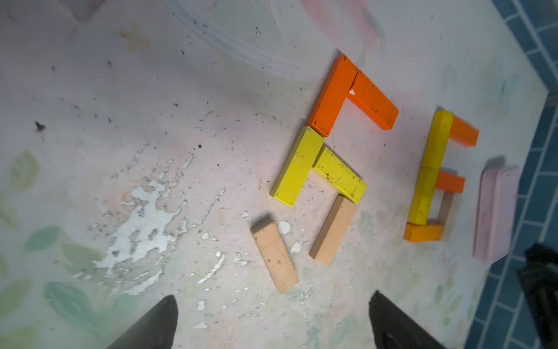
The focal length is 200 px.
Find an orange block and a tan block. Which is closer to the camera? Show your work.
Orange block: pixel (343, 70), depth: about 23.7 cm
Tan block: pixel (330, 236), depth: about 26.6 cm
Depths: 23.7 < 26.6
Answer: orange block
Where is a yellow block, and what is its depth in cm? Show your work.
Location: (307, 147)
Endpoints: (280, 201), (314, 131)
Span in the image = sqrt((314 - 280)^2 + (201 - 131)^2) = 78 px
Actual span: about 8.9 cm
Distance = focal length * actual span / span in the image = 200 * 8.9 / 78 = 22.8 cm
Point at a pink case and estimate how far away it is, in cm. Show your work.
Location: (498, 179)
Endpoints: (488, 263), (501, 167)
Span in the image = sqrt((501 - 488)^2 + (263 - 167)^2) = 97 px
Actual span: about 19.7 cm
Distance = focal length * actual span / span in the image = 200 * 19.7 / 97 = 40.6 cm
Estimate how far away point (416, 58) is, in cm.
29.9
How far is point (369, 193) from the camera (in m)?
0.302
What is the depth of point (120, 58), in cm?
16.6
